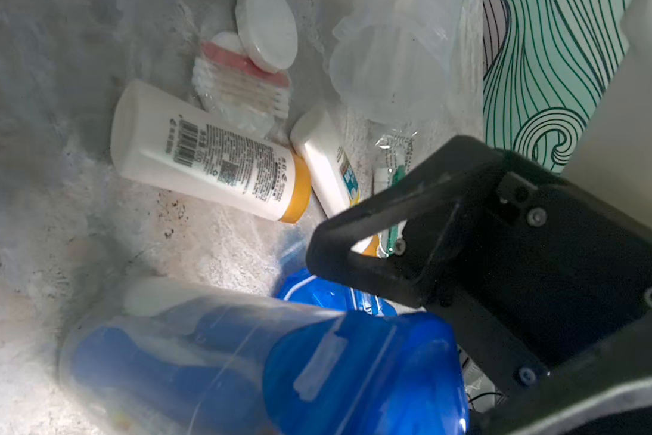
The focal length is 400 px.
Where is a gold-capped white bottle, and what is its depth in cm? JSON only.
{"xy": [202, 157], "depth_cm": 19.0}
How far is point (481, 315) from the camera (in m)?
0.157
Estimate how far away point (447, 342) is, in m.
0.109
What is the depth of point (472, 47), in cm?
50.9
